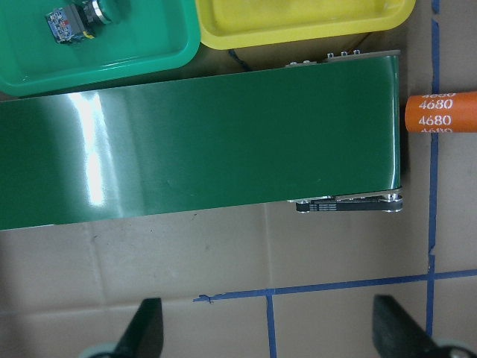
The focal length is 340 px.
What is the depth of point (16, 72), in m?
0.43
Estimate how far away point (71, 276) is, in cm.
50.2
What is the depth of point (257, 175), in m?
0.40
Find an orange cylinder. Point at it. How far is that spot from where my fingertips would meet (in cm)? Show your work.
Where the fingertips would meet: pixel (266, 306), depth ≈ 16.0 cm
Orange cylinder: pixel (444, 112), depth ≈ 39.5 cm
Ahead = object depth - fingertip depth = 39.5 - 16.0 = 23.5 cm
Right of the fingertips ≈ 22.1 cm
Down from the fingertips ≈ -13.4 cm
Straight-line distance = sqrt(ahead^2 + right^2 + down^2) = sqrt(23.5^2 + 22.1^2 + (-13.4)^2) = 34.9 cm
